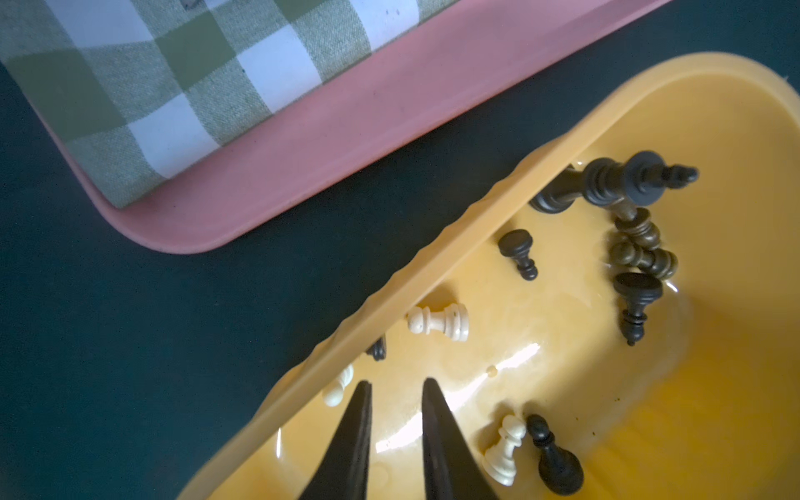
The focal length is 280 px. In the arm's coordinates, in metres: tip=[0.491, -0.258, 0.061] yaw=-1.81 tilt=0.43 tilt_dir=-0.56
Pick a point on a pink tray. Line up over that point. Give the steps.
Pink tray: pixel (487, 42)
Going straight down, the gripper lands at: (386, 356)
Gap right in the picture ≈ 0.045 m
Gap up in the picture ≈ 0.129 m
Picture right, in the arm's axes = (cos(yaw), sin(yaw)) = (cos(-1.81), sin(-1.81)) = (-0.237, -0.972)
Picture up, in the arm's axes = (-sin(yaw), cos(yaw)) = (0.972, -0.237)
Move = gap right × picture right + gap up × picture up = 0.045 × (-0.237, -0.972) + 0.129 × (0.972, -0.237) = (0.115, -0.074) m
Target = tip + move = (0.491, -0.258) + (0.115, -0.074) = (0.606, -0.332) m
Length of the move = √(0.115² + (-0.074)²) = 0.137 m
Already lined up (within 0.02 m)? 0.137 ≥ 0.02, so no
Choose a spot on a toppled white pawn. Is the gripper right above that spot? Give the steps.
Toppled white pawn: pixel (451, 321)
Going straight down, the gripper lands at: (386, 356)
Gap right in the picture ≈ 0.030 m
Gap up in the picture ≈ 0.015 m
Picture right, in the arm's axes = (cos(yaw), sin(yaw)) = (cos(-1.81), sin(-1.81)) = (-0.237, -0.972)
Picture up, in the arm's axes = (-sin(yaw), cos(yaw)) = (0.972, -0.237)
Move = gap right × picture right + gap up × picture up = 0.030 × (-0.237, -0.972) + 0.015 × (0.972, -0.237) = (0.007, -0.033) m
Target = tip + move = (0.491, -0.258) + (0.007, -0.033) = (0.498, -0.291) m
Length of the move = √(0.007² + (-0.033)²) = 0.034 m
Lined up (within 0.02 m)? 0.034 ≥ 0.02, so no
